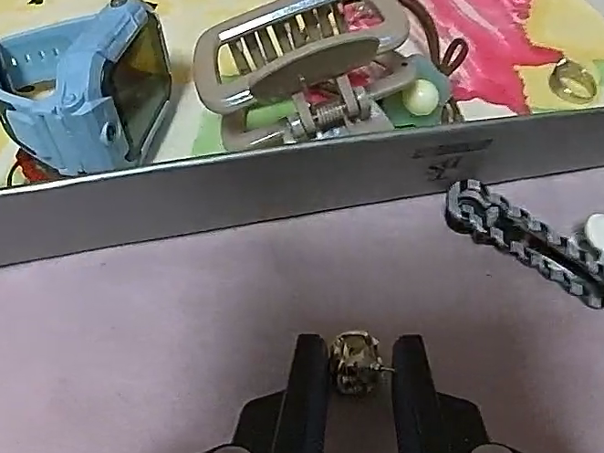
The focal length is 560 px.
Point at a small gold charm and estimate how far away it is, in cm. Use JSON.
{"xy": [359, 365], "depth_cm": 12.6}
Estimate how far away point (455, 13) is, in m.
0.25
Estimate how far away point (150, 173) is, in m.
0.12
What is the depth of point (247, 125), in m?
0.17
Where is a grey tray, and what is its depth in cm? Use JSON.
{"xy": [149, 205], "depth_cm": 12.9}
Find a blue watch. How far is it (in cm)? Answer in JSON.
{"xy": [76, 96], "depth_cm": 12.5}
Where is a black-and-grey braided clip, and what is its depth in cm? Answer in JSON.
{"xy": [523, 242], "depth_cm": 15.5}
